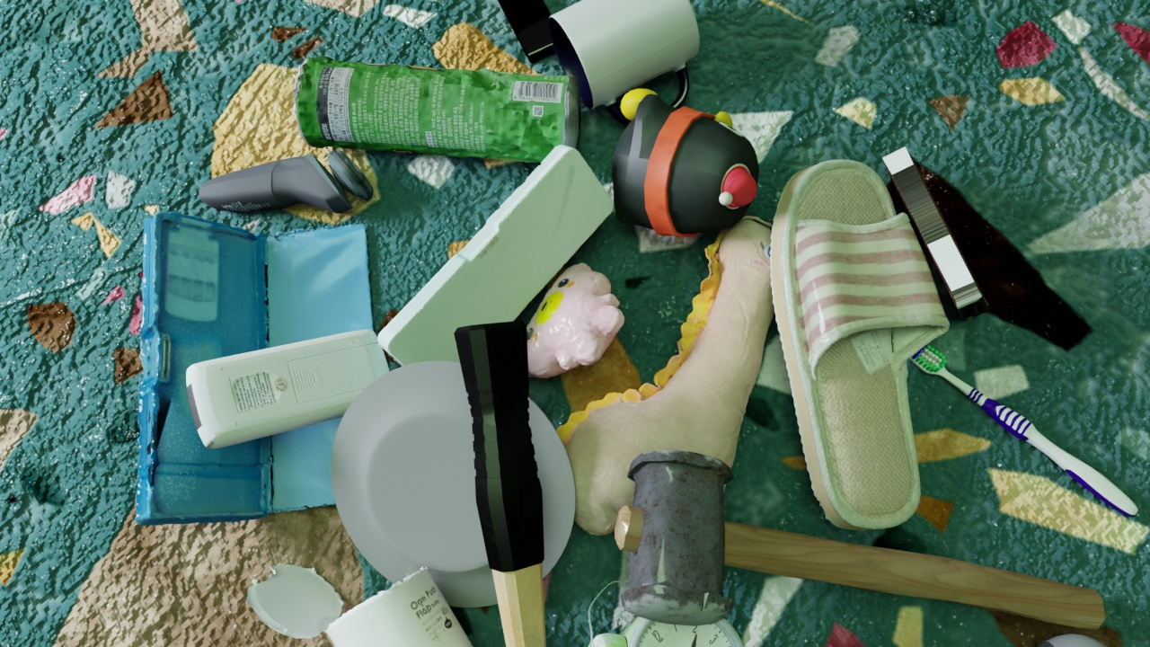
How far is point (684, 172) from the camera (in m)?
0.560
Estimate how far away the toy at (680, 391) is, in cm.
59.2
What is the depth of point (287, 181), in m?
0.651
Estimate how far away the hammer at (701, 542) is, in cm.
51.4
